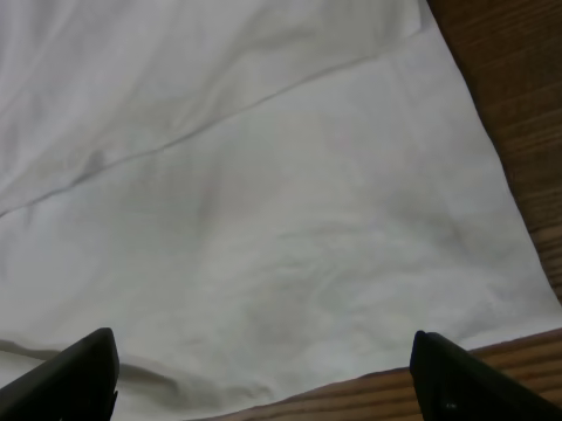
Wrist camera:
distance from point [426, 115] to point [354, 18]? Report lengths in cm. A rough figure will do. 5 centimetres.
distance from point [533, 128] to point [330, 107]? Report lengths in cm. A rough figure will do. 8 centimetres.
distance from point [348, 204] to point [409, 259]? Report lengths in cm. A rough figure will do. 4 centimetres.
